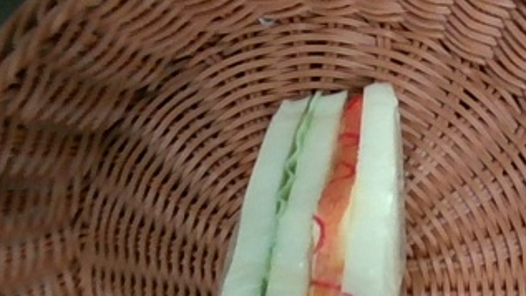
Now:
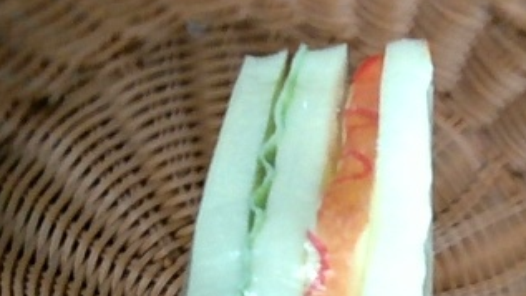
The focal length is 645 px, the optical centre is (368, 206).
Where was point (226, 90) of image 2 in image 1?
[294, 74]
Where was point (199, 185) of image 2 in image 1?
hidden
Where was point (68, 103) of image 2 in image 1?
[165, 91]
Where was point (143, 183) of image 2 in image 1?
[229, 156]
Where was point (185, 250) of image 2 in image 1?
hidden
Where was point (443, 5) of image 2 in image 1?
out of view
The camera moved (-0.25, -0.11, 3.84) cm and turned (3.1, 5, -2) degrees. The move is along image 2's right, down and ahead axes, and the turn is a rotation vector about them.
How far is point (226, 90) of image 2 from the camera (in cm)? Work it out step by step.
In image 1: (294, 74)
Lens distortion: small
Corrected for the turn = (294, 74) rotated by (-3.1, -5, 2) degrees = (241, 105)
Shift in x = 241 - 226 = 15 px
Pixels from centre = 241 - 368 = -127 px
Depth = (focal length · move right - pixels from centre · move ahead) / shift = (645 · (-0.25) - (-127) · 3.84) / 15 = (-161.25 - (-487.68)) / 15 = 326.43 / 15 = 21.8 cm
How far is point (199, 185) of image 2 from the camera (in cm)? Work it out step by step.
In image 1: hidden, so can't triangulate
Depth ≈ 22.1 cm
